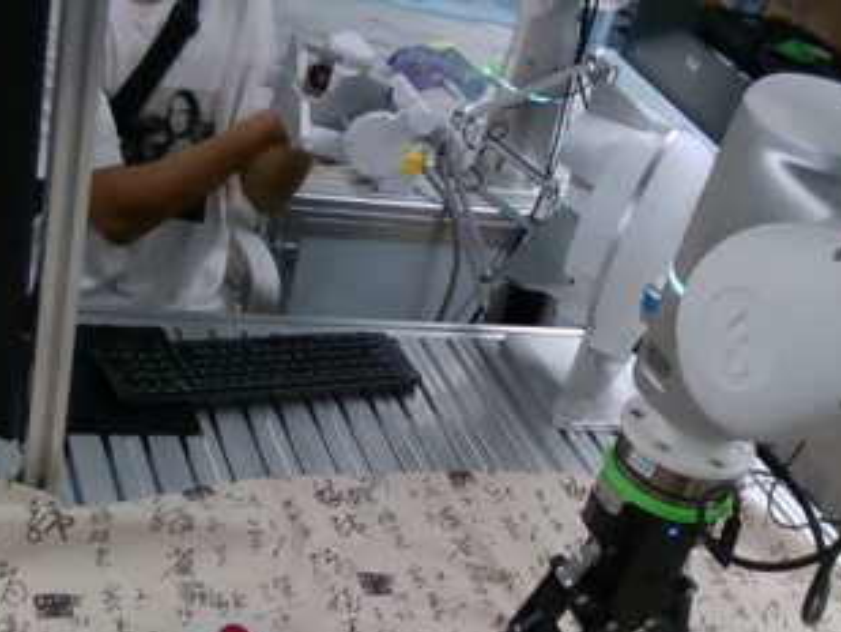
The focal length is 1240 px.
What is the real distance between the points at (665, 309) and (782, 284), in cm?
20.7
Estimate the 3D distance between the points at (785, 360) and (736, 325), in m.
0.030
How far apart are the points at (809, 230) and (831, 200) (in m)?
0.083
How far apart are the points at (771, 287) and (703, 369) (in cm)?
5.3
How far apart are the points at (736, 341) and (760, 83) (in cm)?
18.4
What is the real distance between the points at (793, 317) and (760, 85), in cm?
19.0
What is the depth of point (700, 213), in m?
0.700
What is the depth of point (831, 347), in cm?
51.5
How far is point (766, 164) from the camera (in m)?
0.651
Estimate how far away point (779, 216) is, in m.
0.640
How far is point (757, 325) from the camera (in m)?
0.540
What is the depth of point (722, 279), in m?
0.553
